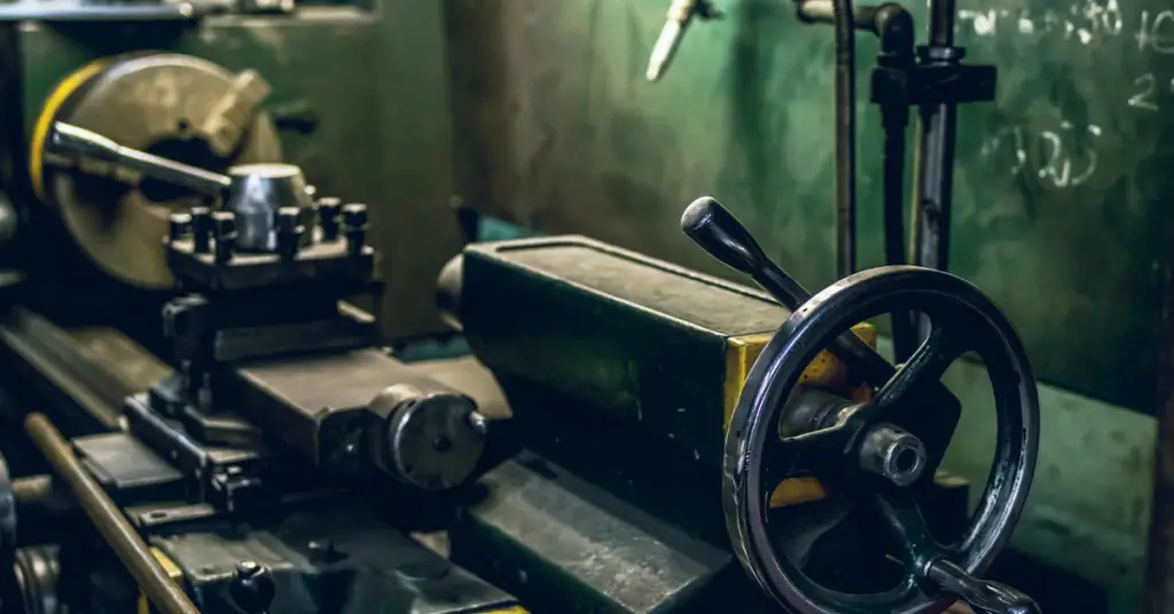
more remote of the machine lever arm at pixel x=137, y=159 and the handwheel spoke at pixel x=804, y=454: The machine lever arm
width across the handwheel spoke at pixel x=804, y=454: 0.03m
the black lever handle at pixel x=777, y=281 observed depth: 1.53m
